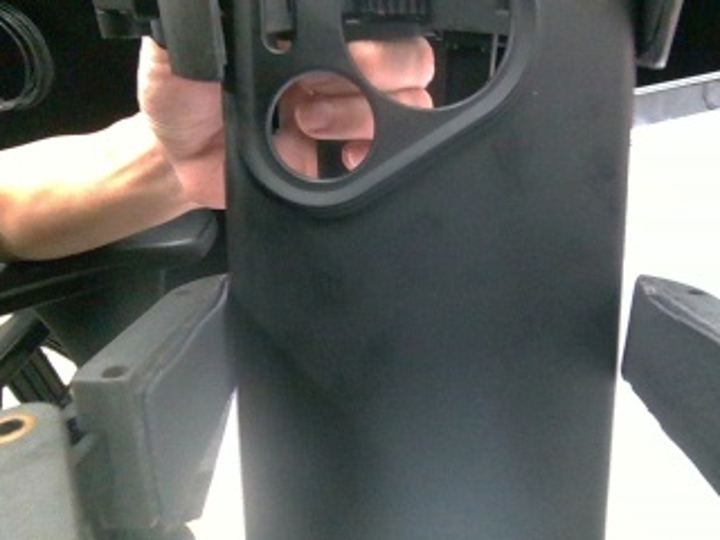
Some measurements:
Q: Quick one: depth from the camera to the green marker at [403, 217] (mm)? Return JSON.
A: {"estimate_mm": null}
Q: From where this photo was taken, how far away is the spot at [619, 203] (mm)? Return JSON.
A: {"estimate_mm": 82}
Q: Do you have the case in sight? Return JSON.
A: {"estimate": true}
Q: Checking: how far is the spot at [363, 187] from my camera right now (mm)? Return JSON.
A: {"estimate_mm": 78}
